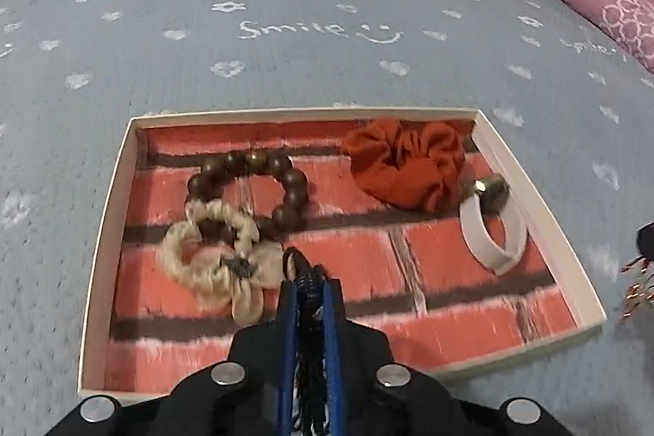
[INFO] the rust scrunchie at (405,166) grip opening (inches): 3
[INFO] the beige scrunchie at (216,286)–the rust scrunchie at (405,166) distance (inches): 7
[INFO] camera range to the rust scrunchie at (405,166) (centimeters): 32
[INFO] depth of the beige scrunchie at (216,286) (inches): 10
